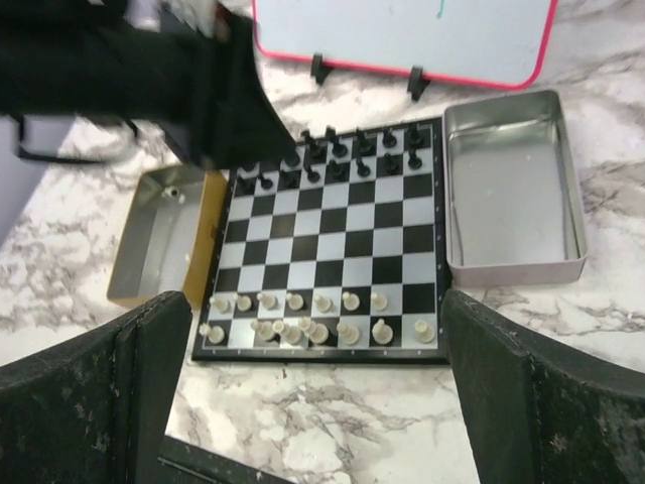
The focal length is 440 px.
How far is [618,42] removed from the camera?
1.568 feet

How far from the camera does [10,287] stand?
2.226ft

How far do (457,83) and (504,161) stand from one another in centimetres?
11.5

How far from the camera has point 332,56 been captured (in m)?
0.595

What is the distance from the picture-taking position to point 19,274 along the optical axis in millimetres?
685

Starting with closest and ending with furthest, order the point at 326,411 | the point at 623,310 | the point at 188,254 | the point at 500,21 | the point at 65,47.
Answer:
the point at 65,47
the point at 623,310
the point at 326,411
the point at 500,21
the point at 188,254

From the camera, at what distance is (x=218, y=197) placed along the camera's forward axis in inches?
22.12

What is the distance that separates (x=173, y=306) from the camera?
13.4 cm

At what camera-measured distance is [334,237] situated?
1.578ft

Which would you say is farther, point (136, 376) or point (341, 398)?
point (341, 398)

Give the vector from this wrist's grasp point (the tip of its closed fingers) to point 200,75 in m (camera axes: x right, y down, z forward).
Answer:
(-0.070, -0.120, 0.114)

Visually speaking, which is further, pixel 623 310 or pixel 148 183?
pixel 148 183

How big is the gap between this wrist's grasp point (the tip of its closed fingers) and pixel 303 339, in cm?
30.5

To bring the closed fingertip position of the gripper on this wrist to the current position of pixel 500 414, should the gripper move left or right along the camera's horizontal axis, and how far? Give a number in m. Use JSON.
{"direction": "right", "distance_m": 0.043}

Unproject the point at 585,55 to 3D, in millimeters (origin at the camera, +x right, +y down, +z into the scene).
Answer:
(297, -210, 486)

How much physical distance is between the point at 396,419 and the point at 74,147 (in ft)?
2.385

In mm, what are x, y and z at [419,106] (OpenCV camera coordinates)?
(121, -168, 541)

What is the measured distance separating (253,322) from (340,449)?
144 millimetres

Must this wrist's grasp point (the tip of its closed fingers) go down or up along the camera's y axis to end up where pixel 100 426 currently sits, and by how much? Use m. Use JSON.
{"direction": "down", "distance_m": 0.019}

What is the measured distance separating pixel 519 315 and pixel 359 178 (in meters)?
0.224

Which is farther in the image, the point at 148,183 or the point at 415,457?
the point at 148,183

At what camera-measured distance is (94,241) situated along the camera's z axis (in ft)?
2.149

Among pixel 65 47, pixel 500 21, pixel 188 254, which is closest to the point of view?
pixel 65 47

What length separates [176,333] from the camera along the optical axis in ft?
0.449

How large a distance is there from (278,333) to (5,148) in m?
0.687

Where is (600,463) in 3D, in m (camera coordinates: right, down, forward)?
(0.040, 0.032, 0.062)

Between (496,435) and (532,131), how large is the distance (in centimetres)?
44.2
